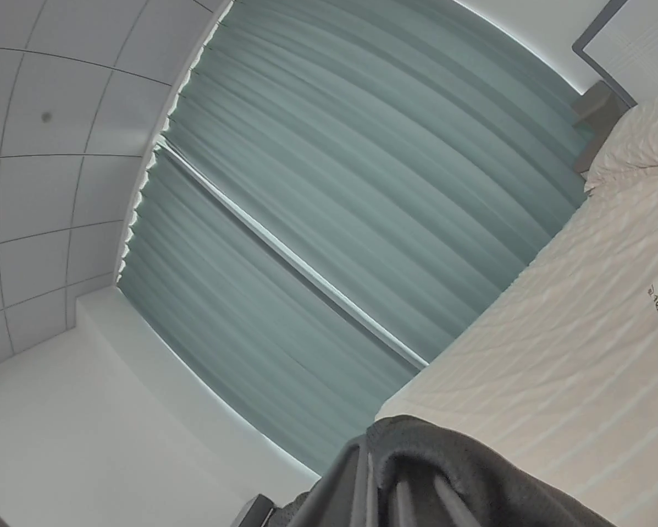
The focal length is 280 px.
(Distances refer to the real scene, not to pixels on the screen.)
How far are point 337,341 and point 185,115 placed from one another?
6.559 feet

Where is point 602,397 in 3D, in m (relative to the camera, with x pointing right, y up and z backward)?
(0.486, -0.235, -0.330)

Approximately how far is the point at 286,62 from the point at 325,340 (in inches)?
70.80

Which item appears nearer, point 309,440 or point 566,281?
point 566,281

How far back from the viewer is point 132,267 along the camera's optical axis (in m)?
2.53

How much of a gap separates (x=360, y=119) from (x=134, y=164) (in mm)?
1864

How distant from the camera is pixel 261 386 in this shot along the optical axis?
2.16m

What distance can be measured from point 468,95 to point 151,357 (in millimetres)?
3095

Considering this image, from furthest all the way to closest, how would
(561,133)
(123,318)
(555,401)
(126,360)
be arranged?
1. (123,318)
2. (126,360)
3. (561,133)
4. (555,401)

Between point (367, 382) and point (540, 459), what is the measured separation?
151.7 cm

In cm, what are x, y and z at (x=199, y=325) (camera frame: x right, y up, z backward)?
(-109.2, -50.1, -228.4)

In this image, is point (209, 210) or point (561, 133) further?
point (209, 210)

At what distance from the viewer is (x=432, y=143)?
55.02 inches

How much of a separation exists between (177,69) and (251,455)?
10.099 feet

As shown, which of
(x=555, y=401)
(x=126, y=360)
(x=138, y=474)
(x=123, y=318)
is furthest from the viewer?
(x=123, y=318)

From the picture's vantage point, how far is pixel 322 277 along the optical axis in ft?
5.83

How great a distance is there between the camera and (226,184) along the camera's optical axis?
1921 millimetres

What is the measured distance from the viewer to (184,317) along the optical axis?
2.34 meters

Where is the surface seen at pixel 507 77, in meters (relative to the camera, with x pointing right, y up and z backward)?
(0.903, 1.018, -1.186)

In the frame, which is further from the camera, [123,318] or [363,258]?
[123,318]

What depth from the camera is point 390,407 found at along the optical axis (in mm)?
1295

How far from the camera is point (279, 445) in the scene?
7.368ft

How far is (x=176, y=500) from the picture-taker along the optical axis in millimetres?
1666
